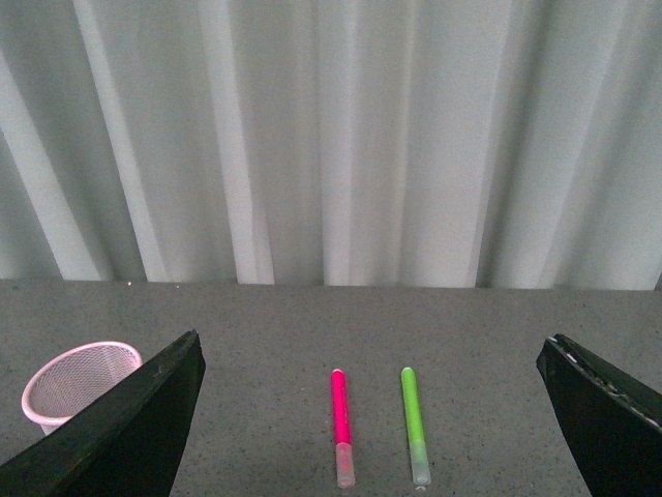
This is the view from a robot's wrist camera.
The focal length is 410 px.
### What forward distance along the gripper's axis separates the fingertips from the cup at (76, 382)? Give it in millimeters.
183

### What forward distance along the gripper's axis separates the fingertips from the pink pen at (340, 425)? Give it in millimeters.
197

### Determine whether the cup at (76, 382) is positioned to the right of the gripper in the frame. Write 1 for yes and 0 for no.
0

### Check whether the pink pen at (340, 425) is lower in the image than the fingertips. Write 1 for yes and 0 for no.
1

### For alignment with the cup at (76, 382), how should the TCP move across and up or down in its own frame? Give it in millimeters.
238 to the left, 214 down

